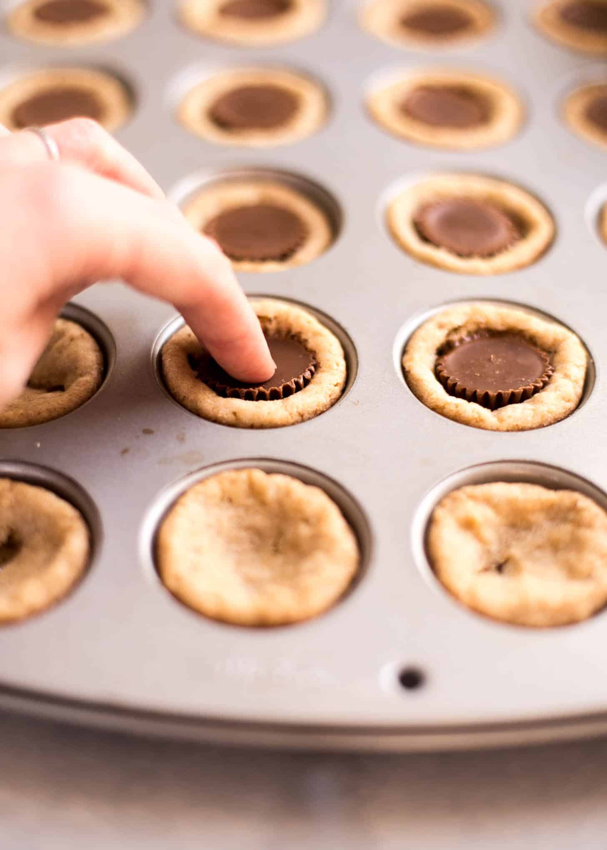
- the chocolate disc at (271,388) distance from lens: 305 mm
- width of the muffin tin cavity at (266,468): 48 mm
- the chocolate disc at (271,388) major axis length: 26 mm
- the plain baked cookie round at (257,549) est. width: 43 mm
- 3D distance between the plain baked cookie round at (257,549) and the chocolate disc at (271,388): 39 mm
